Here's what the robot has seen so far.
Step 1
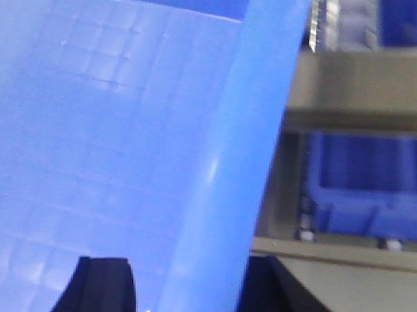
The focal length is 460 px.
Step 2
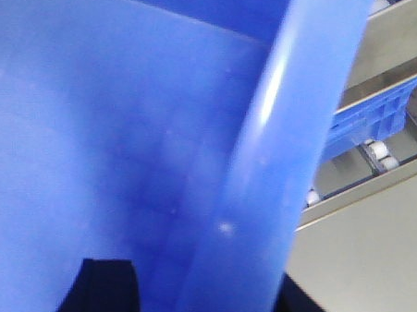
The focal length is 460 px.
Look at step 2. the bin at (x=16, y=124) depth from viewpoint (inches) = 10.5
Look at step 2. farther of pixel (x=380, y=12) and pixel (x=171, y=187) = pixel (x=380, y=12)
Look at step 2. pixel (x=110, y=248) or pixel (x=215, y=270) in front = pixel (x=215, y=270)
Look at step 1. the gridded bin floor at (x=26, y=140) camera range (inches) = 10.6
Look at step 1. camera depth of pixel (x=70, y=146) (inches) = 10.5
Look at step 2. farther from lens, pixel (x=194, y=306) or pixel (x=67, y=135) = pixel (x=67, y=135)
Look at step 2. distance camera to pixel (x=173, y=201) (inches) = 9.7
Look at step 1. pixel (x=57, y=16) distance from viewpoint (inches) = 12.0
